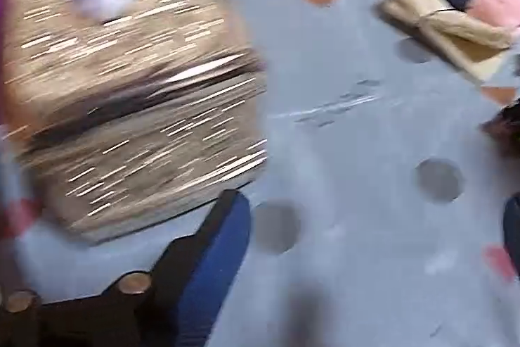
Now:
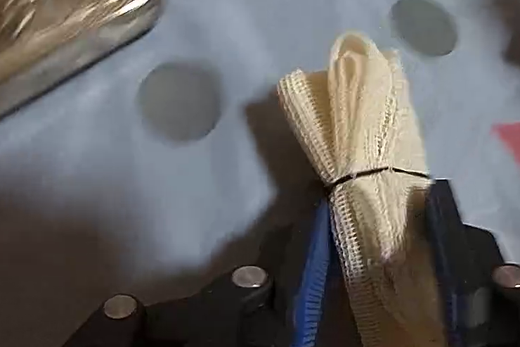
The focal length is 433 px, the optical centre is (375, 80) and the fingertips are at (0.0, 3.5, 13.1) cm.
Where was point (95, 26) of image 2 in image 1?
[222, 179]
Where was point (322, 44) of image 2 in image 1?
[368, 194]
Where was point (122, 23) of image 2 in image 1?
[238, 177]
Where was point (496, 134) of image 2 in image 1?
[486, 253]
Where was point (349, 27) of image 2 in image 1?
[387, 182]
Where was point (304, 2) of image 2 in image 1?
[357, 164]
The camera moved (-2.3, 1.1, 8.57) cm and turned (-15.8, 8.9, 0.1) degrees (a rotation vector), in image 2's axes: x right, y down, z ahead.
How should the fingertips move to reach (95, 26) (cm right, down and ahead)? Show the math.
Same point in image 1: (222, 179)
Lens distortion: too large to triangulate
Estimated depth ~ 11.5 cm
Right of the camera ~ -8.9 cm
Down from the camera ~ -1.7 cm
Offset = (right, down, depth) - fingertips = (-8.9, -1.7, 11.5) - (0.0, 3.5, 13.1) = (-8.9, -5.2, -1.6) cm
Between the fingers? no
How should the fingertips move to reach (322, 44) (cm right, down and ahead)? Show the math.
Same point in image 1: (368, 194)
Lens distortion: too large to triangulate
Estimated depth ~ 16.3 cm
Right of the camera = (x - centre x) * depth / focal length = (322 - 375) * 16.3 / 433 = -2.0 cm
Down from the camera = (y - centre y) * depth / focal length = (44 - 80) * 16.3 / 433 = -1.4 cm
Offset = (right, down, depth) - fingertips = (-2.0, -1.4, 16.3) - (0.0, 3.5, 13.1) = (-2.0, -4.9, 3.2) cm
Between the fingers? no
